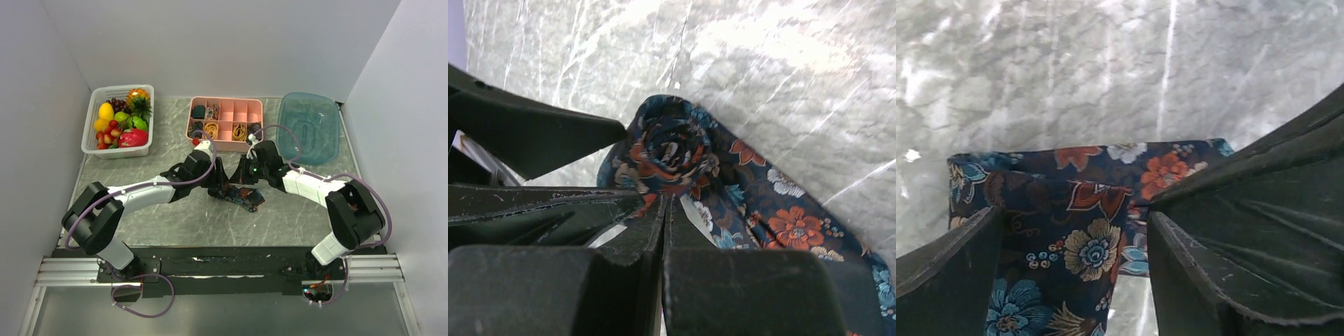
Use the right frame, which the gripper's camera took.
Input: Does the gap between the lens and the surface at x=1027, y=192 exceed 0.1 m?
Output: Yes.
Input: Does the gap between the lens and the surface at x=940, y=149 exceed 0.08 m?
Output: Yes.
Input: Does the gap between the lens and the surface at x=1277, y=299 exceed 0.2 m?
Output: No.
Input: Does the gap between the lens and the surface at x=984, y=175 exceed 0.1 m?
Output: Yes.
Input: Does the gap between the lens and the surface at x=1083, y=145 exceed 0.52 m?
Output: No.
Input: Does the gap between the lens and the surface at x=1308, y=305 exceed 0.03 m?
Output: Yes.
